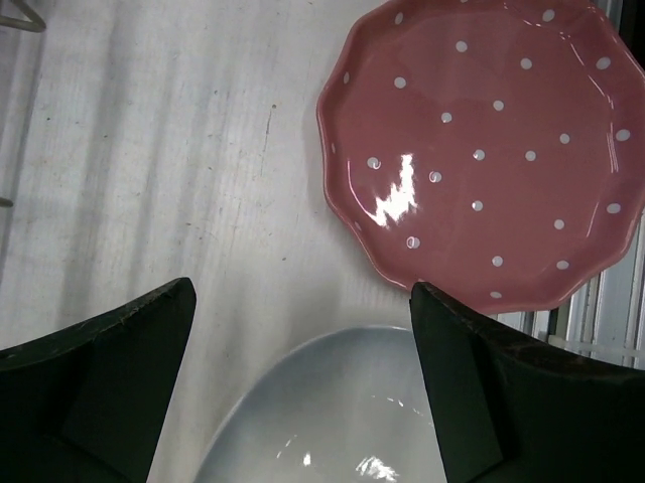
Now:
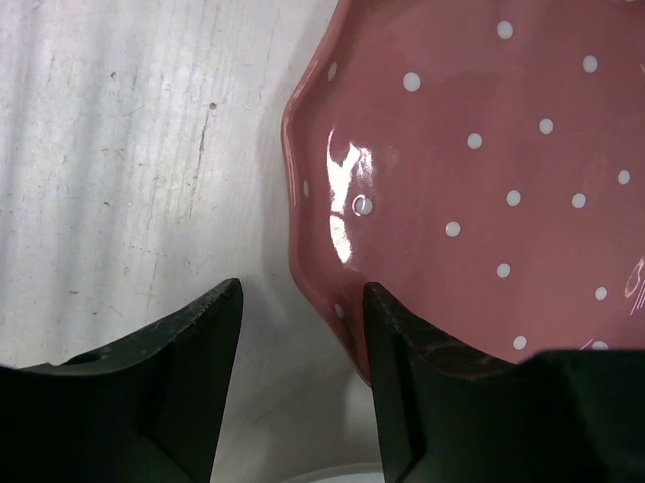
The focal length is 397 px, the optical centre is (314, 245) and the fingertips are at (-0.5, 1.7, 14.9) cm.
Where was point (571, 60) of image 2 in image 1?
[512, 62]
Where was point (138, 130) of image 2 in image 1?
[229, 123]
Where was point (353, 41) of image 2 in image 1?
[359, 60]
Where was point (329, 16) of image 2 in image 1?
[344, 48]
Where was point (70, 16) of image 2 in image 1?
[193, 60]
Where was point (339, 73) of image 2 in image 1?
[351, 79]
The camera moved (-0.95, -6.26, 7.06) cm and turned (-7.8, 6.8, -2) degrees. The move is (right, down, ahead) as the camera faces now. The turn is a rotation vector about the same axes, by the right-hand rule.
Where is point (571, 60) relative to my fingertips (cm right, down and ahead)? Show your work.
Same point in image 1: (512, 62)
Lens distortion: small
With the camera's turn undone = (512, 62) rotated by (7.8, -6.8, 2) degrees = (475, 10)
Shift in x = 475 - 571 = -96 px
Pixels from centre = 475 - 314 = 161 px
Depth = (focal length × move right - pixels from centre × move ahead) / shift = (397 × (-0.95) - 161 × 7.06) / (-96) = (-377.15 - 1136.66) / (-96) = -1513.81 / (-96) = 15.8 cm
Right of the camera ≈ 10.4 cm
Down from the camera ≈ -7.5 cm
Offset = (right, down, depth) - fingertips = (10.4, -7.5, 15.8) - (-0.5, 1.7, 14.9) = (10.9, -9.2, 0.9) cm
If I closed now, would that point be between the fingertips? no
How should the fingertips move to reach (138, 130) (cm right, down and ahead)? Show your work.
Same point in image 1: (229, 123)
Lens distortion: small
With the camera's turn undone = (229, 123) rotated by (7.8, -6.8, 2) degrees = (178, 51)
Shift in y = 51 - 130 = -79 px
Pixels from centre = 51 - 245 = -194 px
Depth = (focal length × move down - pixels from centre × move ahead) / shift = (397 × (-6.26) - (-194) × 7.06) / (-79) = (-2485.22 - (-1369.64)) / (-79) = -1115.58 / (-79) = 14.1 cm
Right of the camera = (x - centre x) × depth / focal length = (138 - 314) × 14.1 / 397 = -6.3 cm
Down from the camera = (y - centre y) × depth / focal length = (130 - 245) × 14.1 / 397 = -4.1 cm
Offset = (right, down, depth) - fingertips = (-6.3, -4.1, 14.1) - (-0.5, 1.7, 14.9) = (-5.8, -5.8, -0.8) cm
If I closed now, would that point be between the fingertips? no
